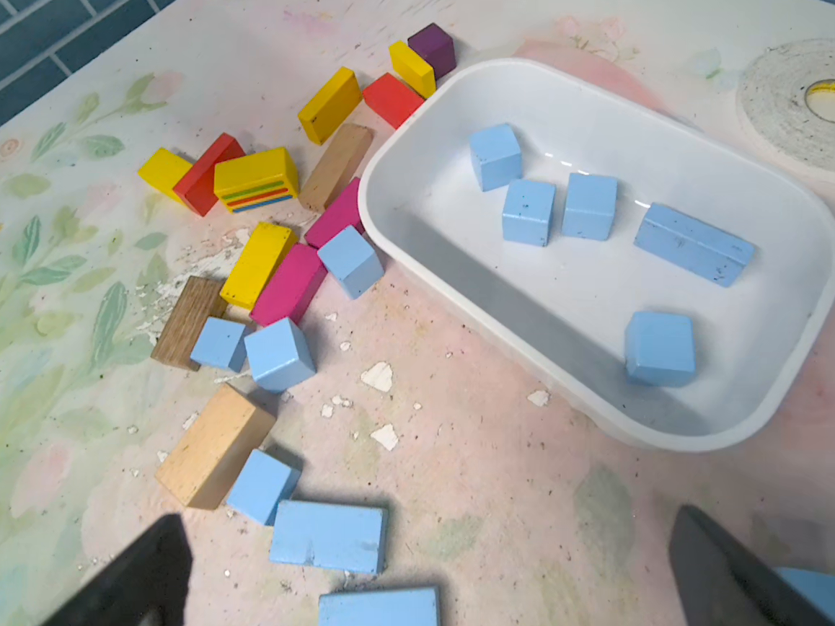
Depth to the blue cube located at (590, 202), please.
31.4cm.
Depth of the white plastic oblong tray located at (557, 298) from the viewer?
31.8cm.
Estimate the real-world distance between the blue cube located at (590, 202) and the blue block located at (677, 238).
5.4cm.
